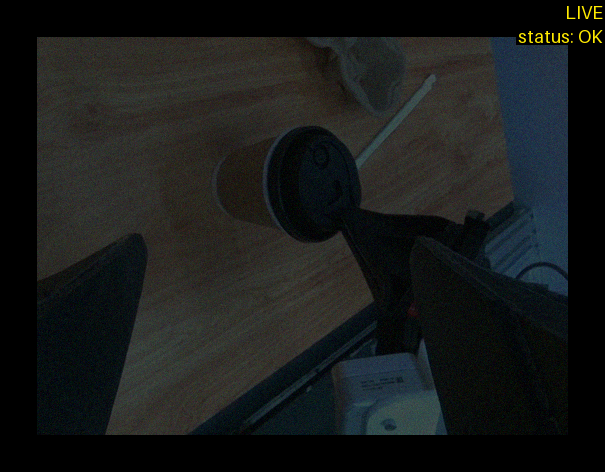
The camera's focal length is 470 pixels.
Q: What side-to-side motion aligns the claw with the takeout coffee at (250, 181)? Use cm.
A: left by 2.3
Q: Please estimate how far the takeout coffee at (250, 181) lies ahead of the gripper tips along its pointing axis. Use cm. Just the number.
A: 15.6
